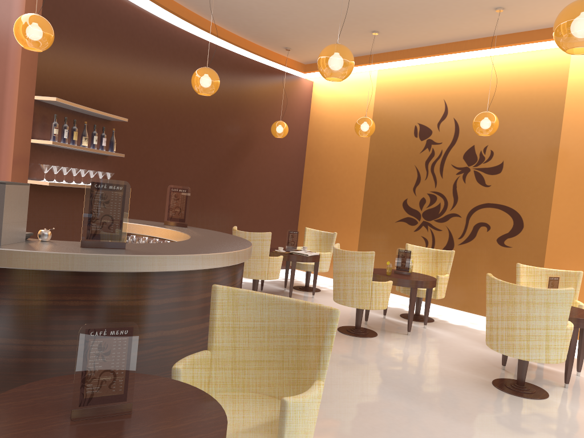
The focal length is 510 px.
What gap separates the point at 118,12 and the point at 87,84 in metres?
1.09

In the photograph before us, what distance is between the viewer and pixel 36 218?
5427 mm

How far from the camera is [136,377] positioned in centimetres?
219

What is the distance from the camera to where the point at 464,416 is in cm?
386

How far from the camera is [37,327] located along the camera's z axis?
108 inches

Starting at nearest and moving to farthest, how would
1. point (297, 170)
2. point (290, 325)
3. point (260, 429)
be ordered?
point (260, 429)
point (290, 325)
point (297, 170)

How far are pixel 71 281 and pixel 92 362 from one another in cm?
114

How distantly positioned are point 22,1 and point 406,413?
240 inches

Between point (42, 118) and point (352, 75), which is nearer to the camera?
point (42, 118)

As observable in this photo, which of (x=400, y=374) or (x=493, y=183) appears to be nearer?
(x=400, y=374)

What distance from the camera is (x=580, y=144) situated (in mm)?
6510

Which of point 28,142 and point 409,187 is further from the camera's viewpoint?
point 409,187

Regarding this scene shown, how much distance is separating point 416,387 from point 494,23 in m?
4.73

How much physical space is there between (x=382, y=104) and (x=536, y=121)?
262 cm

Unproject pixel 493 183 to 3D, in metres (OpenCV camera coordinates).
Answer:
(2.90, -0.51, 7.29)

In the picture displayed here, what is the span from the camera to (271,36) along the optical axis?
26.1 feet

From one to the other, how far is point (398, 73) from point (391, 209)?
2.29m

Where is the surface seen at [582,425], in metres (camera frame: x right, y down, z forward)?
(2.25, 1.60, 3.92)

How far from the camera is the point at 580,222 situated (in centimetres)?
647

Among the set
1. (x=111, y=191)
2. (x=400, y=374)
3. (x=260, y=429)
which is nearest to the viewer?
(x=260, y=429)

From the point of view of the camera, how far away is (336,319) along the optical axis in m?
2.40

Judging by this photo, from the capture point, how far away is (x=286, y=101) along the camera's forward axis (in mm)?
9422

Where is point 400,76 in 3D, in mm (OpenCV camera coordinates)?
(1811, -2394, 8476)
